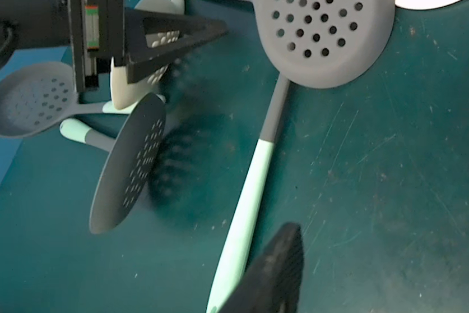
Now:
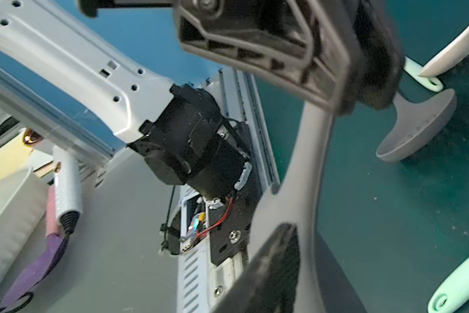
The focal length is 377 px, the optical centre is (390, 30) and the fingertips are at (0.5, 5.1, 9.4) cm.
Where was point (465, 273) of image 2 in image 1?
[224, 266]
